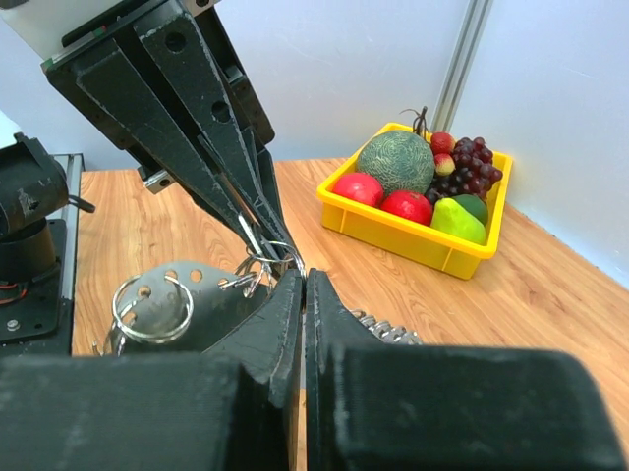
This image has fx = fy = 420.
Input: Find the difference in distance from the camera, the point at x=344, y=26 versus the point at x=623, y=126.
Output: 12.7 centimetres
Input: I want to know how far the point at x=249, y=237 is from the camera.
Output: 19.4 centimetres
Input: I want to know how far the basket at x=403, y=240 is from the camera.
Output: 56.9 centimetres
